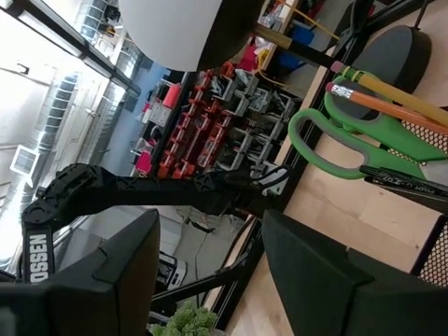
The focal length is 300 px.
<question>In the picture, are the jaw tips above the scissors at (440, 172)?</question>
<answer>No.</answer>
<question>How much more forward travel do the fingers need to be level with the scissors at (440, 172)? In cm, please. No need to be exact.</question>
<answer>Looks like 8cm.</answer>
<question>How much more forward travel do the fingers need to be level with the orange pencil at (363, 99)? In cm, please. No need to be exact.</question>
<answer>Looks like 12cm.</answer>
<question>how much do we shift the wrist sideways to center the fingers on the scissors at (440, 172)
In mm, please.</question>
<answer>Roughly 149mm right for the scissors at (440, 172).</answer>
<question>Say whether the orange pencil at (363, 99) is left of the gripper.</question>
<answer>no</answer>
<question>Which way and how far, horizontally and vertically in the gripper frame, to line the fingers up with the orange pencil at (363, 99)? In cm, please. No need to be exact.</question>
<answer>Go 11cm right and 3cm up.</answer>
